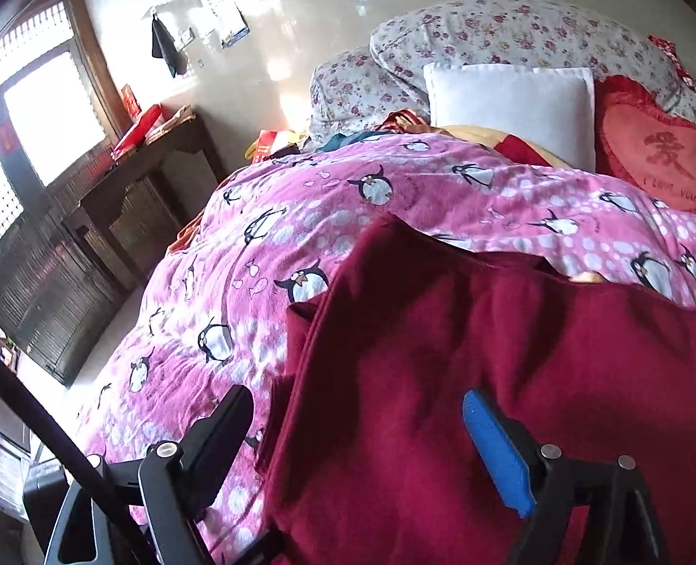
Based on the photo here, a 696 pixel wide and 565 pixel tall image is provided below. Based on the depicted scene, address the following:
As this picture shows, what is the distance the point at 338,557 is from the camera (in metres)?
0.12

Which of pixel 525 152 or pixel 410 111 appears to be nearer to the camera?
pixel 525 152

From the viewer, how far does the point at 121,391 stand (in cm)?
25.2

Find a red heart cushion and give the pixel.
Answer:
(665, 152)

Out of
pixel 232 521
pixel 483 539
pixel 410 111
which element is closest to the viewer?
pixel 483 539

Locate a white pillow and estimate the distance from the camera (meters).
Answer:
[509,108], 0.465 meters

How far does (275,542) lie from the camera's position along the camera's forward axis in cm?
12.5

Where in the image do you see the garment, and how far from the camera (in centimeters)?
[509, 361], 15.0 centimeters

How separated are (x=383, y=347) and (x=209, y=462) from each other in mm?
127

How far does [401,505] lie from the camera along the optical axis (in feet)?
0.42

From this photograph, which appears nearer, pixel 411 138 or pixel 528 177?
pixel 528 177

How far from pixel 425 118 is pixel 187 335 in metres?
0.68

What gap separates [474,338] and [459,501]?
0.10 meters

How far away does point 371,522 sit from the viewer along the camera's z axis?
0.417 ft

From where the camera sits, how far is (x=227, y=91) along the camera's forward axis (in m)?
1.23

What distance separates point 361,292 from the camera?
0.19 metres

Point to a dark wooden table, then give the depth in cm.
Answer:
(133, 177), 116.8 cm

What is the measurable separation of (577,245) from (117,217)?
1638 millimetres

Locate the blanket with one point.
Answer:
(315, 205)

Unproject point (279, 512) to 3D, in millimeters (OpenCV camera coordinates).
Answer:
(-44, 140, 139)

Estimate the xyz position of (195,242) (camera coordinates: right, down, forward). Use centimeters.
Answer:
(-27.6, -7.7, 48.9)

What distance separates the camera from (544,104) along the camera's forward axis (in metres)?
0.42
